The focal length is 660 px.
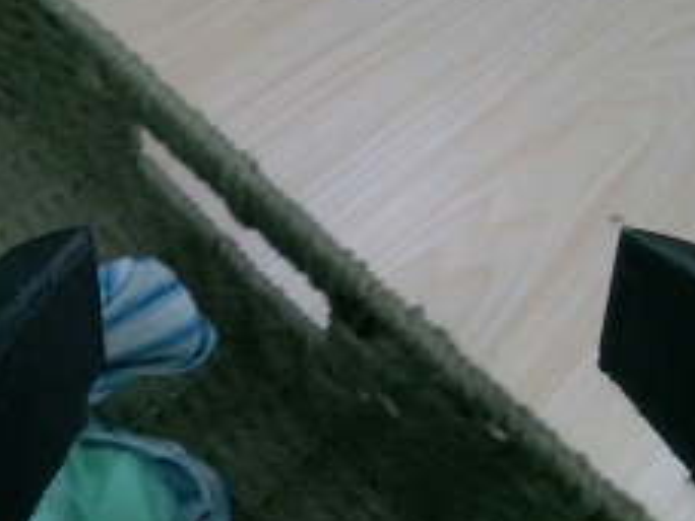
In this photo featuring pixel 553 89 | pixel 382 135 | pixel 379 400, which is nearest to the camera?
pixel 379 400

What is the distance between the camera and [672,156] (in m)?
0.318

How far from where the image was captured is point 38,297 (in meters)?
0.077

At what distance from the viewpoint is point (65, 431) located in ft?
0.280

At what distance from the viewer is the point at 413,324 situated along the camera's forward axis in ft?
0.421

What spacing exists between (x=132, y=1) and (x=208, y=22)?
4.4 centimetres

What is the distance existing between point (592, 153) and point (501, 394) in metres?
0.221

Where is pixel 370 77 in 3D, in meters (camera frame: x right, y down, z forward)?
(0.011, -0.090, 0.324)

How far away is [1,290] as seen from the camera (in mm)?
75

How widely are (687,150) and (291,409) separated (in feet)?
0.738

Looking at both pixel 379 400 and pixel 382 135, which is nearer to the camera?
pixel 379 400

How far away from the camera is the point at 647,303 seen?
0.093m

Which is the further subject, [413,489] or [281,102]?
[281,102]

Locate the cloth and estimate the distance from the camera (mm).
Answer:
[120, 510], 181 mm

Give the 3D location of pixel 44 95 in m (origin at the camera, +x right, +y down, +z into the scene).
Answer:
(-0.112, -0.061, 0.232)

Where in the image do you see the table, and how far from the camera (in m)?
(501, 53), 0.342 m

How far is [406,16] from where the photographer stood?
35.0cm

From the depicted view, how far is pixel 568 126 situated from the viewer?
12.61 inches

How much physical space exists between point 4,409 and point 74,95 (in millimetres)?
156
